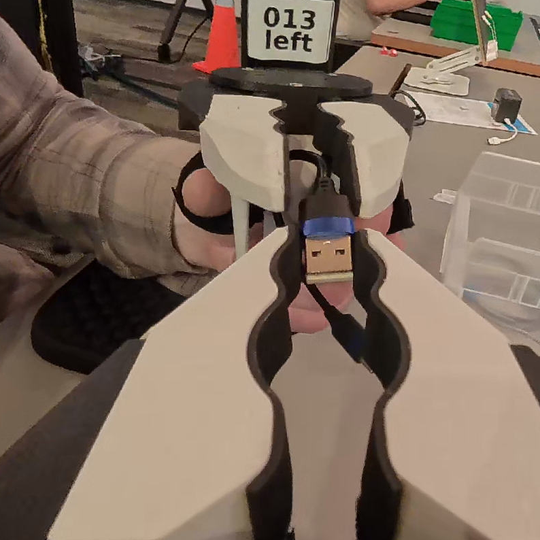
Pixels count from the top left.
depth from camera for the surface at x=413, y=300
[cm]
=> 10.3
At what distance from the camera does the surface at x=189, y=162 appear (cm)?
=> 31.8
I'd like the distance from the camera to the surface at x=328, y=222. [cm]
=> 14.3
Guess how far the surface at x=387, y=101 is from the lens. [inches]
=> 9.3
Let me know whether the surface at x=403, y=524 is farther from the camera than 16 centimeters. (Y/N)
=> N
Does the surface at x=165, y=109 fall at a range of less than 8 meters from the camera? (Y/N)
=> Y
